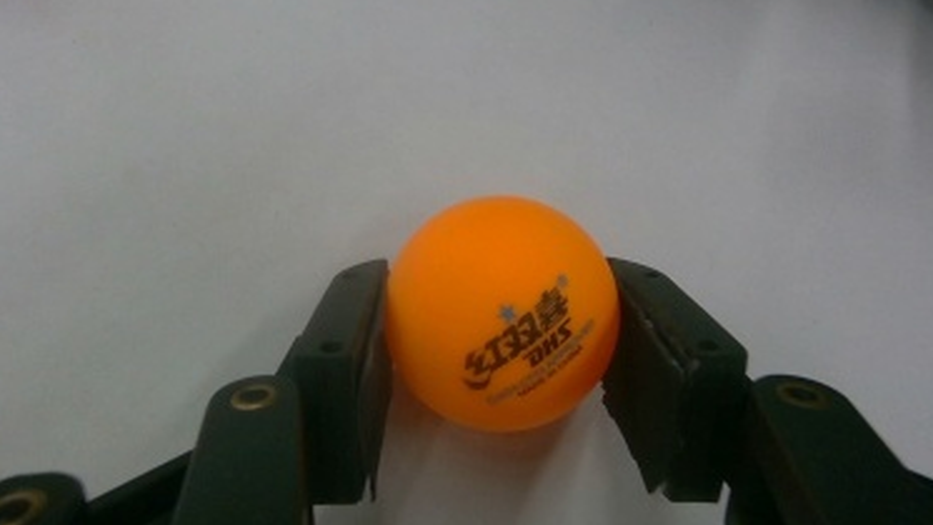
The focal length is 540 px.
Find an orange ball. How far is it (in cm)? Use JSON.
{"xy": [504, 298], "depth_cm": 6.8}
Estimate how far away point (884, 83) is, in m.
0.191
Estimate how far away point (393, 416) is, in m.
0.108
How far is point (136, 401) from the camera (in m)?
0.103
